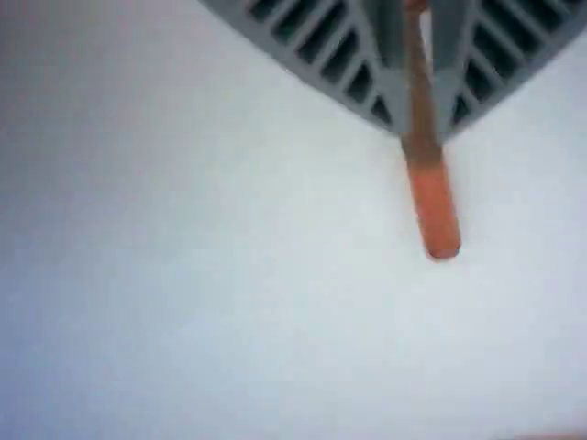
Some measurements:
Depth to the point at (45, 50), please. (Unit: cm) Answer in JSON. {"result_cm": 26.6}
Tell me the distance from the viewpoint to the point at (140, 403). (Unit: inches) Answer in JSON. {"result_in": 6.8}
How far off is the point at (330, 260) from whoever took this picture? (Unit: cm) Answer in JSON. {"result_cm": 20.5}
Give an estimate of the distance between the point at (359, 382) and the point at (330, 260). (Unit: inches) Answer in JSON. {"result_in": 2.2}
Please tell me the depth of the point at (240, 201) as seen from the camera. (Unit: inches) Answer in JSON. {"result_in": 8.7}
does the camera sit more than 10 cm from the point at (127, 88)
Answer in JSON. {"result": true}
